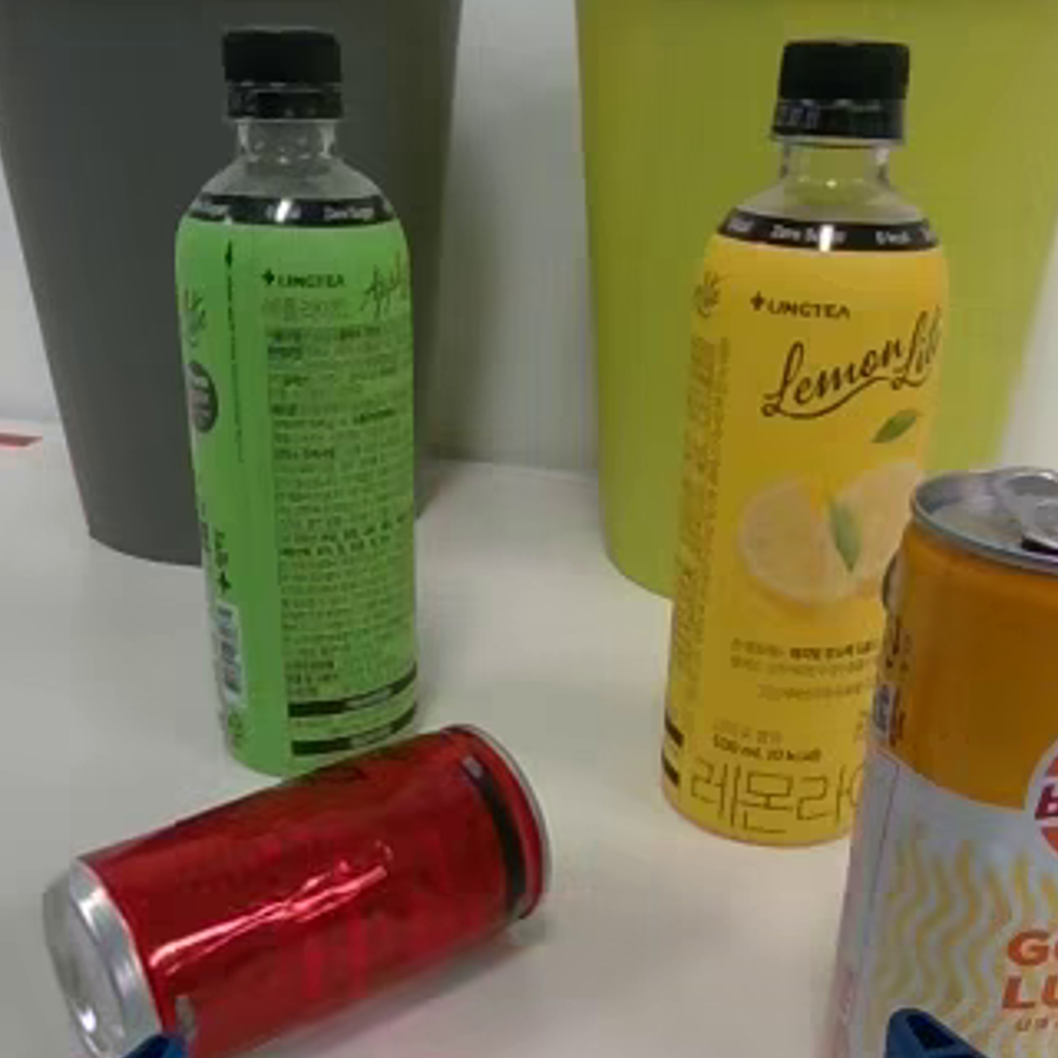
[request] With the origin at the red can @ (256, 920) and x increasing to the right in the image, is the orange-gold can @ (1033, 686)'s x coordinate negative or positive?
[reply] Positive
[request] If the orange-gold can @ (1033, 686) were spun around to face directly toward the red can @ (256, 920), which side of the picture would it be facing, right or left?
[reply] Left
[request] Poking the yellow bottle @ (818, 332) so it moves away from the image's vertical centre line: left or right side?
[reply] Left
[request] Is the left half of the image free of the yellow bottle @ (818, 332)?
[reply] Yes
